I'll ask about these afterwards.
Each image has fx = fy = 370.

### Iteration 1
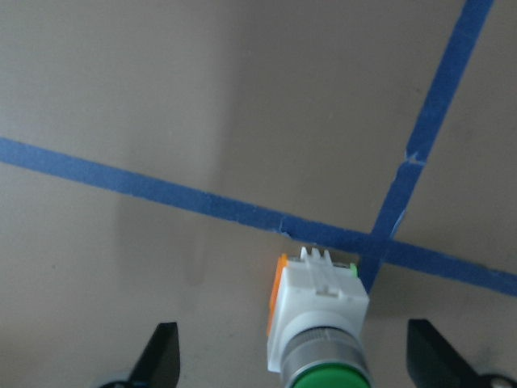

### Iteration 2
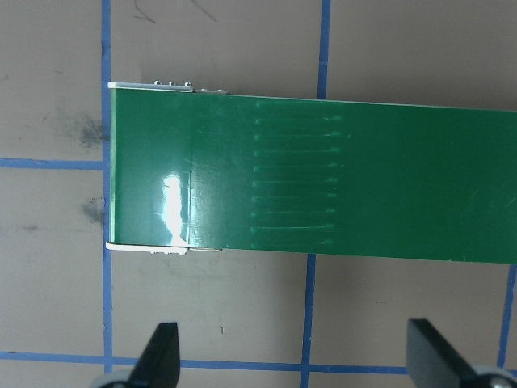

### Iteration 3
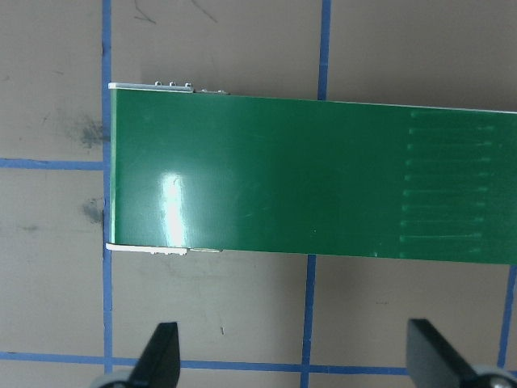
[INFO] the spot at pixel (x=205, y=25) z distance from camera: 41.3 cm.
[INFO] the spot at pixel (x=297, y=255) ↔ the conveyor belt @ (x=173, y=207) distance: 16.0 cm.
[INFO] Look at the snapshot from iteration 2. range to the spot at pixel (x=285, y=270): 44.3 cm.
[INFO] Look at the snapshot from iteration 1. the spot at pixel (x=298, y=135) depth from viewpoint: 14.3 cm.
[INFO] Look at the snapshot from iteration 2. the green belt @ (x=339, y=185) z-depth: 36.1 cm.
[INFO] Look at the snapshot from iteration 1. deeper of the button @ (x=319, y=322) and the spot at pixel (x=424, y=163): The spot at pixel (x=424, y=163).
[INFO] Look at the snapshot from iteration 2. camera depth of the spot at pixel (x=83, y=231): 43.7 cm.
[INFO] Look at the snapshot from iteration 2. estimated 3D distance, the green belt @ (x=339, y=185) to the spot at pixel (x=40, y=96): 34.7 cm.
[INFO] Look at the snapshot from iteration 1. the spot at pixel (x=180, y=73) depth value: 13.6 cm.
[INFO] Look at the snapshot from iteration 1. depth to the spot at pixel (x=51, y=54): 13.3 cm.
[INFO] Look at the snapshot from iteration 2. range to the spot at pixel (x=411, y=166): 35.9 cm.
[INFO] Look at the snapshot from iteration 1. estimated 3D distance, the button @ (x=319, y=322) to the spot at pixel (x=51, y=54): 13.2 cm.
